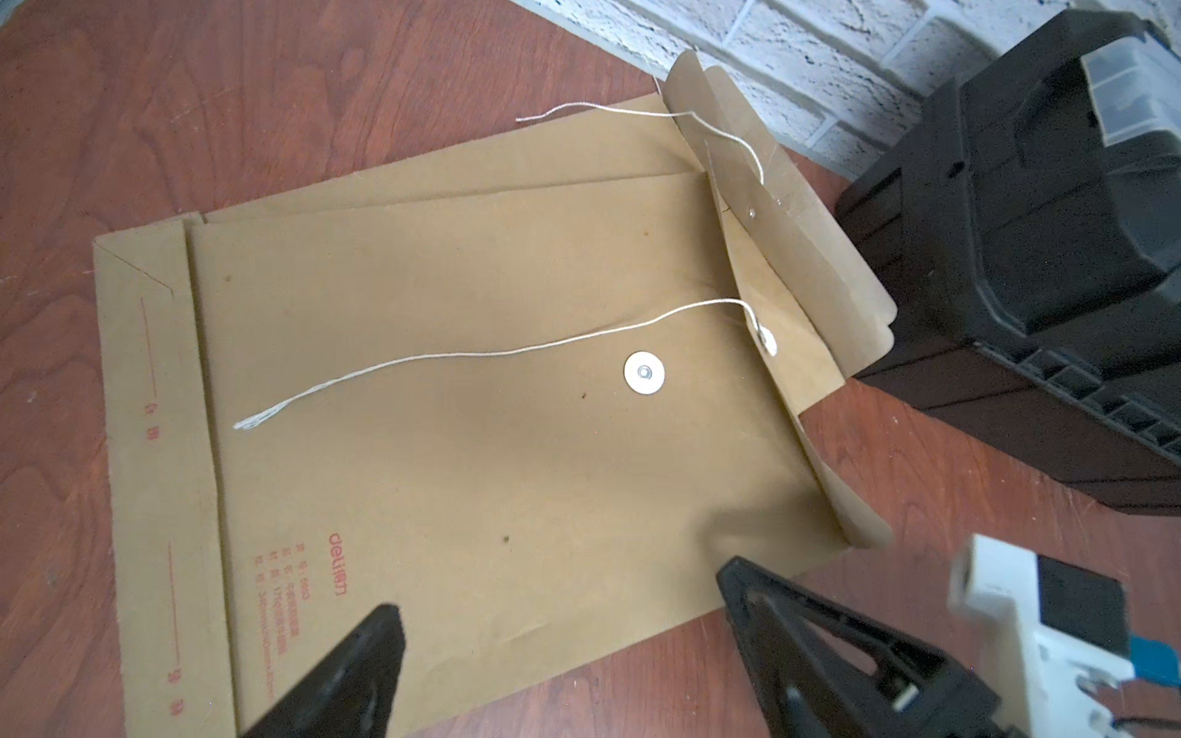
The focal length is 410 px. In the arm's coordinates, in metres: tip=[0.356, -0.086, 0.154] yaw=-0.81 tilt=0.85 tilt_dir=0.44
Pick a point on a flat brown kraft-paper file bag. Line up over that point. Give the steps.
Flat brown kraft-paper file bag: pixel (485, 448)
Going straight down, the gripper lands at: (497, 570)
Offset right in the image ≈ -0.010 m
Offset up in the image ≈ 0.056 m
Image right, in the arm's axes = (cos(yaw), sin(yaw)) = (cos(-0.81), sin(-0.81)) = (0.689, -0.724)
Image up, in the arm's axes = (-sin(yaw), cos(yaw)) = (0.724, 0.689)
Move = offset right * image right + offset up * image up = -0.010 * (0.689, -0.724) + 0.056 * (0.724, 0.689) = (0.034, 0.046) m
Target = tip + move = (0.356, -0.086) + (0.034, 0.046) = (0.390, -0.040) m
Distance to move = sqrt(0.034^2 + 0.046^2) = 0.057 m
Lined up already (within 0.02 m)? 0.057 >= 0.02, so no
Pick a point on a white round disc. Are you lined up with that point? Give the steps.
White round disc: pixel (644, 372)
Going straight down, the gripper lands at: (497, 570)
Offset right in the image ≈ 0.081 m
Offset up in the image ≈ 0.102 m
Image right, in the arm's axes = (cos(yaw), sin(yaw)) = (cos(-0.81), sin(-0.81)) = (0.689, -0.724)
Image up, in the arm's axes = (-sin(yaw), cos(yaw)) = (0.724, 0.689)
Move = offset right * image right + offset up * image up = 0.081 * (0.689, -0.724) + 0.102 * (0.724, 0.689) = (0.130, 0.012) m
Target = tip + move = (0.356, -0.086) + (0.130, 0.012) = (0.486, -0.074) m
Distance to move = sqrt(0.130^2 + 0.012^2) = 0.131 m
Lined up (within 0.02 m)? 0.131 >= 0.02, so no
